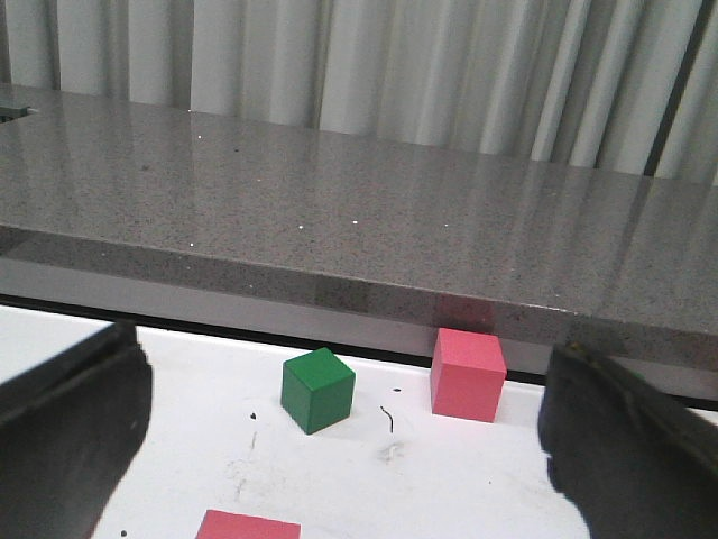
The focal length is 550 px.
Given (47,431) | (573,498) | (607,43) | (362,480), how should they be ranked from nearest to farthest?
(47,431) → (573,498) → (362,480) → (607,43)

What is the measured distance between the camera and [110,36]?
1166 mm

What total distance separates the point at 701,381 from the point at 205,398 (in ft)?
1.650

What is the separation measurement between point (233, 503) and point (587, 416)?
396 millimetres

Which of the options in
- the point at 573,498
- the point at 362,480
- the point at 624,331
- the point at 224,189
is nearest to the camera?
the point at 573,498

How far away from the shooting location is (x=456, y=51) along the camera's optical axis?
107.3 cm

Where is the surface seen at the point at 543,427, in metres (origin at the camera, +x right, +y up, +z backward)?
(0.033, -0.033, -0.099)

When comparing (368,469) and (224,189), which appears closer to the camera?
(368,469)

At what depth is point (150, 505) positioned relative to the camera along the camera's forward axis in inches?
16.14

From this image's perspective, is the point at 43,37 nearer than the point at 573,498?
No

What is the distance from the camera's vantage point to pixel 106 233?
1.958ft

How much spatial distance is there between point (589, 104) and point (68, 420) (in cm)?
116.8

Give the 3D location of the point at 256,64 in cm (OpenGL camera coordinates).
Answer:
(-21.2, 36.9, -113.4)

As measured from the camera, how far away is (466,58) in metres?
1.096

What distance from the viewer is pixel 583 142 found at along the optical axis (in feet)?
3.671

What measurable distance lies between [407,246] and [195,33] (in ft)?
2.359

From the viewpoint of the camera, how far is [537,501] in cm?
45.4

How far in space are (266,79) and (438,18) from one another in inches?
14.29

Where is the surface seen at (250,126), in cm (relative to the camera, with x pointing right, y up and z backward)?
(-21.8, 23.6, -110.3)

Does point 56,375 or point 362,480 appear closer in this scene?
point 56,375

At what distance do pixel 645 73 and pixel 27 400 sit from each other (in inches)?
46.93

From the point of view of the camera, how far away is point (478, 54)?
42.91 inches

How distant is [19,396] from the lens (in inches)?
2.65
